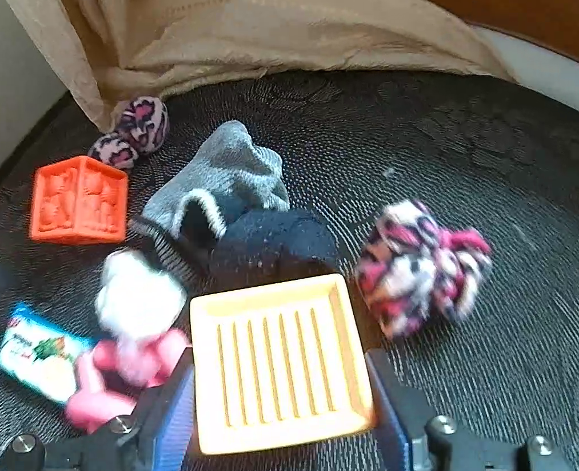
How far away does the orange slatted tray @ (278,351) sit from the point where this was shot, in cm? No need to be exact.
I'd say 11 centimetres.

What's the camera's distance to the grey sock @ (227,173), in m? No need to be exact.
It's 0.19 metres away.

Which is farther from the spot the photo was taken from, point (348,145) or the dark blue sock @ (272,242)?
My answer is point (348,145).

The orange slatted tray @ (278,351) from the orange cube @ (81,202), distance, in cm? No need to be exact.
~17 centimetres

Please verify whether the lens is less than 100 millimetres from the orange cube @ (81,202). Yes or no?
no

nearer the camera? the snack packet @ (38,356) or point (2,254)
The snack packet @ (38,356) is closer.

